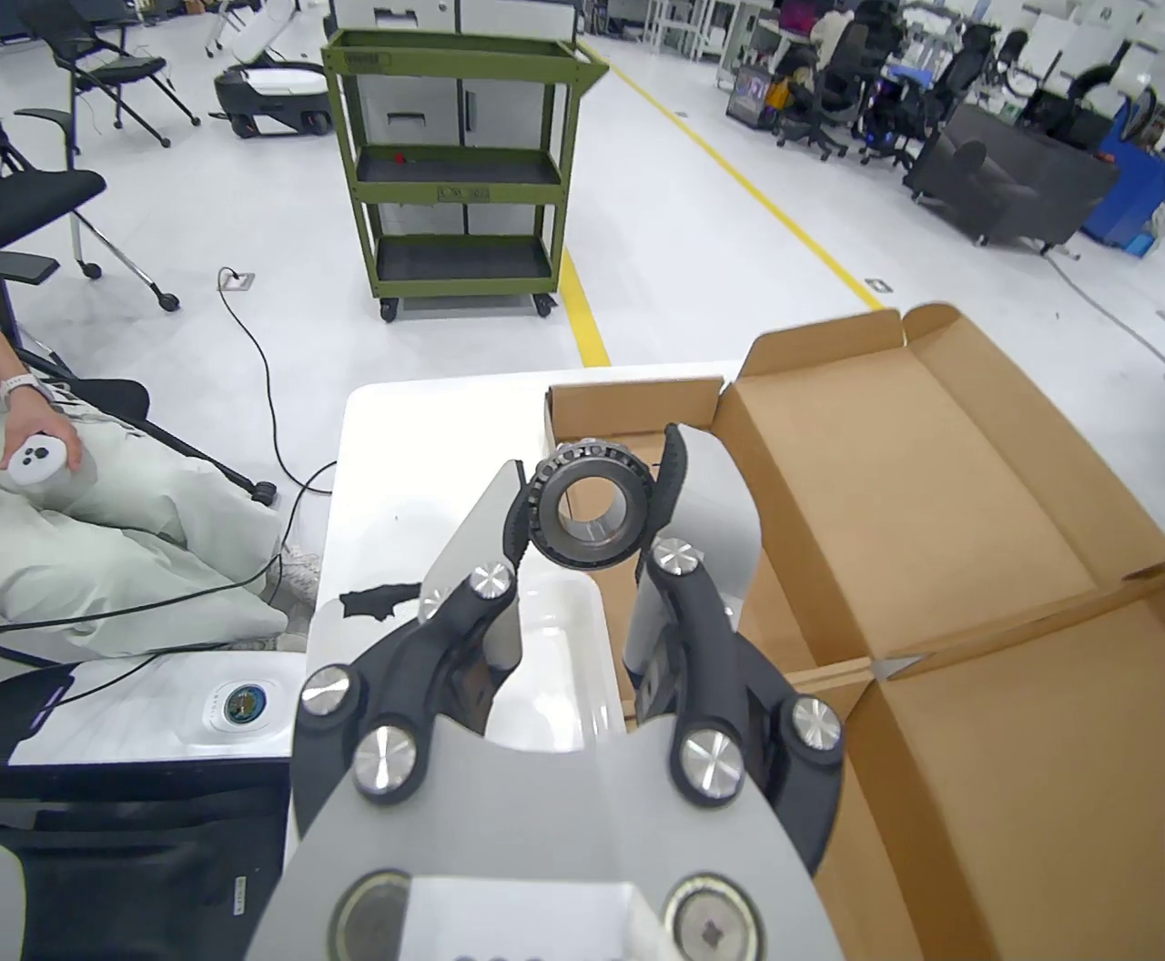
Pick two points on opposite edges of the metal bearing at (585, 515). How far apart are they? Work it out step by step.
Actual span ≈ 3.7 cm
Endpoints: (579, 568), (596, 439)
Span in pixels = sqrt((596 - 579)^2 + (568 - 439)^2) = 130 px
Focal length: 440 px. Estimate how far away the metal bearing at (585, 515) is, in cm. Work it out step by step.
Distance = focal length * actual span / span in pixels = 440 * 3.7 / 130 = 12.5 cm
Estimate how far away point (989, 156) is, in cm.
229.0
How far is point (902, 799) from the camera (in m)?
0.281
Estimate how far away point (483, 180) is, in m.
1.287
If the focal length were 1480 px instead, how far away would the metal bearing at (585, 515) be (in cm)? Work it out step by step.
Distance = focal length * actual span / span in pixels = 1480 * 3.7 / 130 = 42.1 cm
